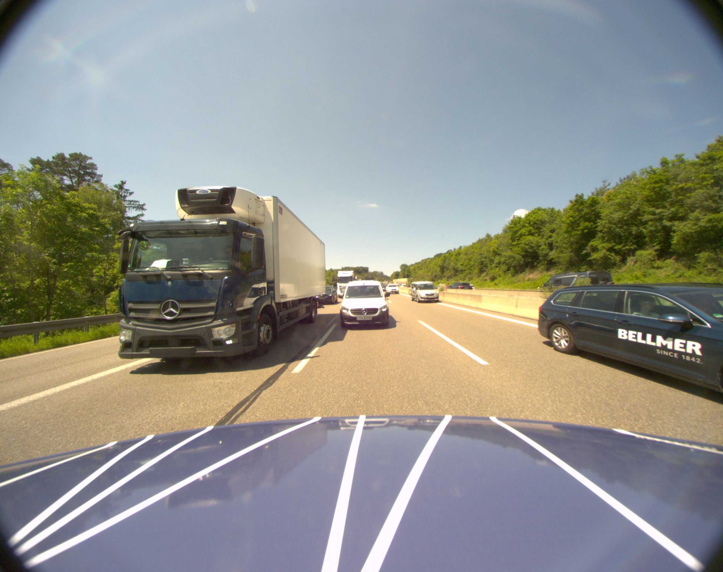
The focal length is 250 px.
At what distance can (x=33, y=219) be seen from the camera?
14.5 meters

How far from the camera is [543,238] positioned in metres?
54.8

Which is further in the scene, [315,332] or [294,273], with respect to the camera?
[315,332]

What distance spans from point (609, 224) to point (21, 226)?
59.7 meters

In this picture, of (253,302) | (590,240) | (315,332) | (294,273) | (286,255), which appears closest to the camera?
(253,302)

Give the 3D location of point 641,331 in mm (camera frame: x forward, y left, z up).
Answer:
(3737, -4095, -630)

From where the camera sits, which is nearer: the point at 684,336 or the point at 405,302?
the point at 684,336

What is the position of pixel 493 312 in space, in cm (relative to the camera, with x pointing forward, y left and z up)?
(1321, -677, -121)

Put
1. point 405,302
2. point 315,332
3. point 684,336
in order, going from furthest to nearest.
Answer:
point 405,302 → point 315,332 → point 684,336

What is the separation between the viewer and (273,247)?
6.51m

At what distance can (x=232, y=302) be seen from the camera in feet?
15.7

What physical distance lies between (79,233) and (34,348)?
16.3m

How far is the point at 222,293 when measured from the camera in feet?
15.2

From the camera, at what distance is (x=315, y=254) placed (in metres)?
11.4

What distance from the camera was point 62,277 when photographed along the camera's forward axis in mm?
17358

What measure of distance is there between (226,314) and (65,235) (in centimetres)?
1872

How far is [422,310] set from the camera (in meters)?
16.3

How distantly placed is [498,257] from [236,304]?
7335cm

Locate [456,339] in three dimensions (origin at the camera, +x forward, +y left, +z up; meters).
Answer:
(7.55, -2.78, -1.49)

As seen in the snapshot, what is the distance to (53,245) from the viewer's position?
16.7 m

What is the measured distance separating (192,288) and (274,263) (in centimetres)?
221

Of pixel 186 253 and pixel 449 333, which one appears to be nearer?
pixel 186 253

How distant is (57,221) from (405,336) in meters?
21.0
